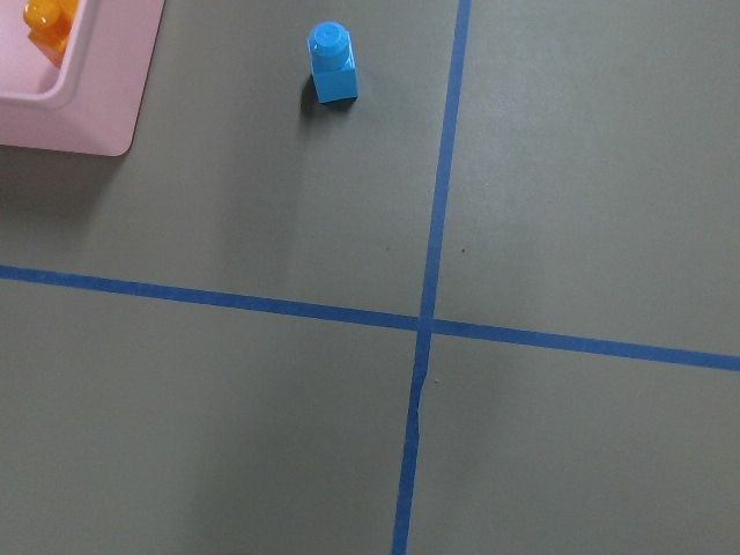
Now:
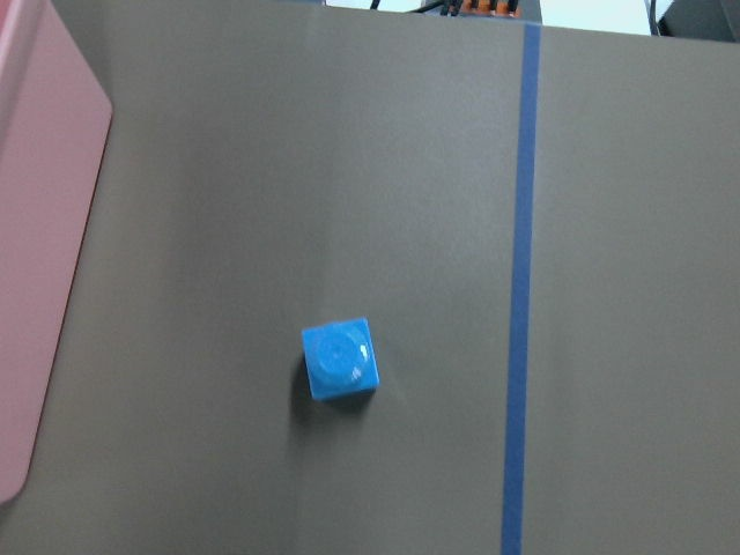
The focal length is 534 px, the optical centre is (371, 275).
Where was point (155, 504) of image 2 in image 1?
[212, 161]
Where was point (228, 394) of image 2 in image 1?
[259, 98]
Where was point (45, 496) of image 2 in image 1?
[142, 155]
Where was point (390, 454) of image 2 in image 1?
[365, 136]
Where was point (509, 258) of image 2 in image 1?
[454, 17]
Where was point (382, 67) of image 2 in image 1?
out of view
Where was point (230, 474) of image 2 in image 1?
[260, 145]
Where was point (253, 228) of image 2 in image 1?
out of view
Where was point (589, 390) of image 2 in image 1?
[502, 100]
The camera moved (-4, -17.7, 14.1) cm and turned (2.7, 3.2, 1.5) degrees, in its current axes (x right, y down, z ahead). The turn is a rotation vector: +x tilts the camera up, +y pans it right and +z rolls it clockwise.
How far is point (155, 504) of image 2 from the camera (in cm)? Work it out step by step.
Same point in image 1: (212, 161)
Lens distortion: small
Without the rotation = (212, 161) rotated by (-2.7, -3.2, -1.5) degrees = (178, 190)
Disparity in y = 190 - 504 = -314 px
Pixels from centre = 190 - 275 = -85 px
Depth = (focal length · move down - pixels from centre · move ahead) / disparity = (534 · (-17.7) - (-85) · 14.1) / (-314) = (-9451.8 - (-1198.5)) / (-314) = -8253.3 / (-314) = 26.3 cm
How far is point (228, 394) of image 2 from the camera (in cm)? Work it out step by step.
Same point in image 1: (259, 98)
Lens distortion: small
Without the rotation = (259, 98) rotated by (-2.7, -3.2, -1.5) degrees = (225, 127)
Disparity in y = 127 - 394 = -267 px
Pixels from centre = 127 - 275 = -148 px
Depth = (focal length · move down - pixels from centre · move ahead) / disparity = (534 · (-17.7) - (-148) · 14.1) / (-267) = (-9451.8 - (-2086.8)) / (-267) = -7365 / (-267) = 27.6 cm
